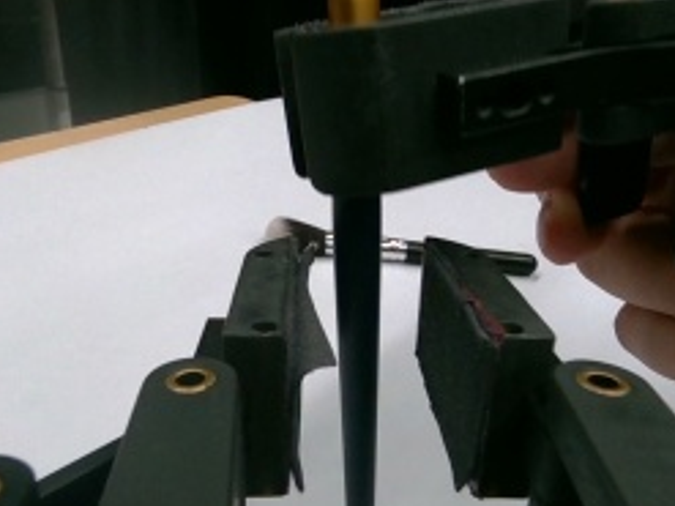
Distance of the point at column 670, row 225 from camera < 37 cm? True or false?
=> true
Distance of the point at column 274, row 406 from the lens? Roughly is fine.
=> approx. 8 cm
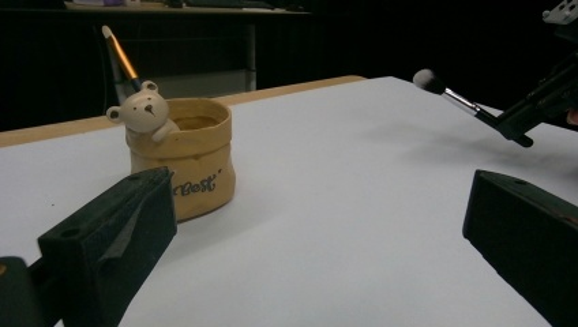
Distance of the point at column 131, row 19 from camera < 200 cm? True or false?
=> true
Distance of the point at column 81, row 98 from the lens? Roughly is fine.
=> approx. 151 cm
